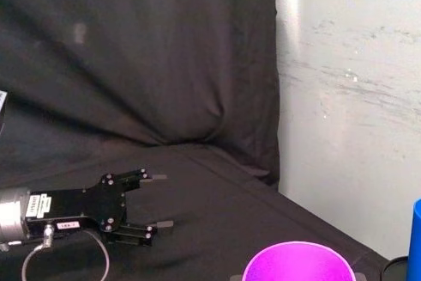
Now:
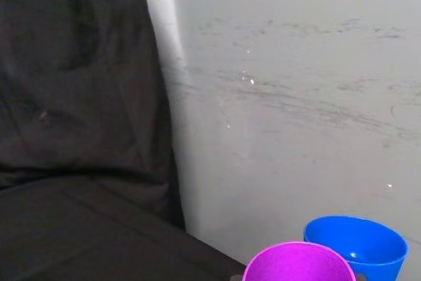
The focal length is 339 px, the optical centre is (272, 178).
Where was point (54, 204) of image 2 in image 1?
[183, 165]
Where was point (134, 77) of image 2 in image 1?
[254, 67]
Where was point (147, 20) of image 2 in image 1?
[271, 18]
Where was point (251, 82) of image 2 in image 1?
[354, 79]
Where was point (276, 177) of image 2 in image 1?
[364, 166]
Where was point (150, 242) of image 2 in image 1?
[263, 203]
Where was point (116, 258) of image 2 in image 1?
[238, 211]
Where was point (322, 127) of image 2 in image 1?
[417, 126]
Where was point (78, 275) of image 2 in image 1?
[212, 218]
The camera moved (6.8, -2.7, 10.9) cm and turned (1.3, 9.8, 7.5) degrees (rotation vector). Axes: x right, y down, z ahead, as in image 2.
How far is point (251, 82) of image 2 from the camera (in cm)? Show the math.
In image 1: (354, 79)
Lens distortion: small
Without the rotation = (354, 79) rotated by (-1.3, -9.8, -7.5) degrees = (282, 84)
Disparity in x = 282 − 251 = 31 px
Pixels from centre = 282 − 272 = 10 px
Depth = (focal length × move right − pixels from centre × move ahead) / disparity = (339 × 6.8 − 10 × 10.9) / 31 = (2305.2 − 109) / 31 = 2196.2 / 31 = 70.8 cm
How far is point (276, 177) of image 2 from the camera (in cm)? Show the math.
In image 1: (364, 166)
Lens distortion: small
Without the rotation = (364, 166) rotated by (-1.3, -9.8, -7.5) degrees = (302, 166)
Disparity in x = 302 − 276 = 26 px
Pixels from centre = 302 − 272 = 30 px
Depth = (focal length × move right − pixels from centre × move ahead) / disparity = (339 × 6.8 − 30 × 10.9) / 26 = (2305.2 − 327) / 26 = 1978.2 / 26 = 76.1 cm
